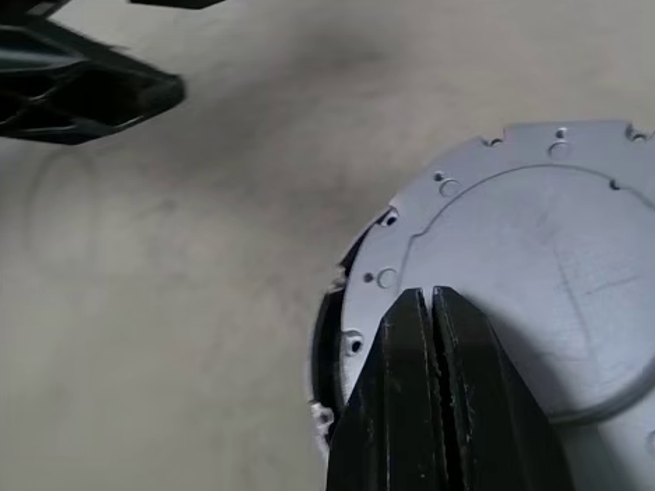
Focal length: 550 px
Q: Which one is closer to the lens, the surface at x=229, y=346 or the surface at x=584, y=204, in this image?
A: the surface at x=584, y=204
Q: Which one is closer to the lens, the surface at x=609, y=239 or the surface at x=257, y=401, in this image?
A: the surface at x=609, y=239
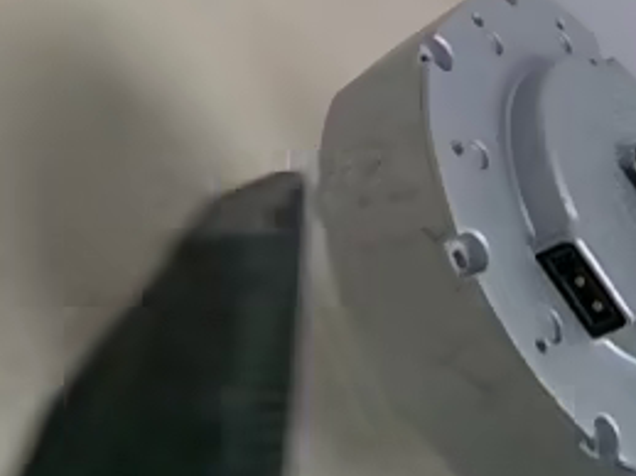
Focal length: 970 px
Q: Which one is closer to the lens, the surface at x=330, y=155 or the surface at x=138, y=197, in this image?
A: the surface at x=330, y=155
Q: Which one is closer to the lens, the surface at x=104, y=229 or the surface at x=561, y=190, in this image?
A: the surface at x=561, y=190
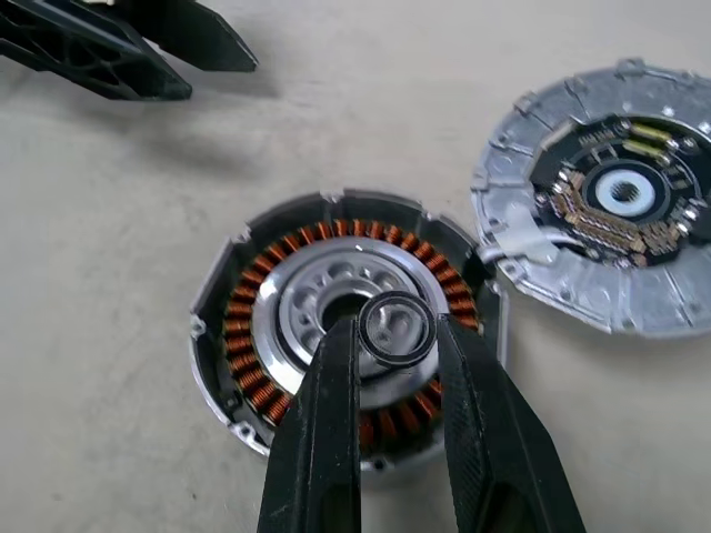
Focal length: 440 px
Q: Which one is closer to the lens, the surface at x=343, y=383 or the surface at x=164, y=210, in this image?
A: the surface at x=343, y=383
Q: Which one is closer to the lens, the surface at x=397, y=279 or the surface at x=260, y=156, in this image?
A: the surface at x=397, y=279
